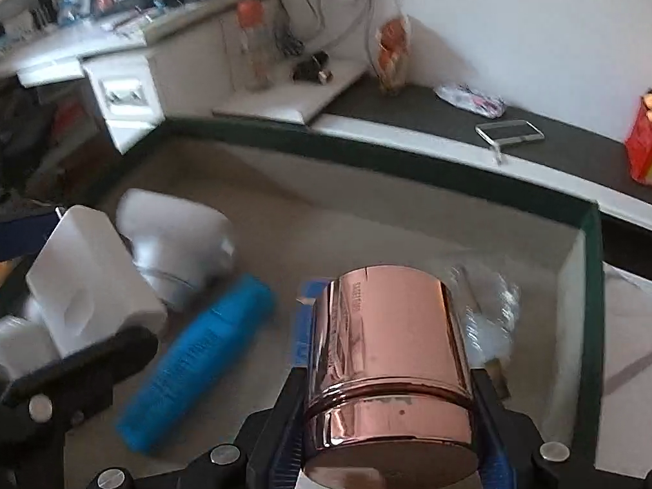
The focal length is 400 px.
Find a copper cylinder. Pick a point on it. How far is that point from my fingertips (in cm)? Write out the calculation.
Where the fingertips would meet: pixel (388, 389), depth ~ 12.9 cm
Copper cylinder: pixel (388, 403), depth ~ 8.5 cm
Forward = object depth - fingertip depth = 8.5 - 12.9 = -4.4 cm
Right of the fingertips ~ 0.0 cm
Down from the fingertips ~ -0.9 cm
Distance = sqrt(forward**2 + right**2 + down**2) = sqrt((-4.4)**2 + 0.0**2 + (-0.9)**2) = 4.5 cm
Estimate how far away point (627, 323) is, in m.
0.19
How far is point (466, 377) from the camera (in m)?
0.10
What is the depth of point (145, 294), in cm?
10.6
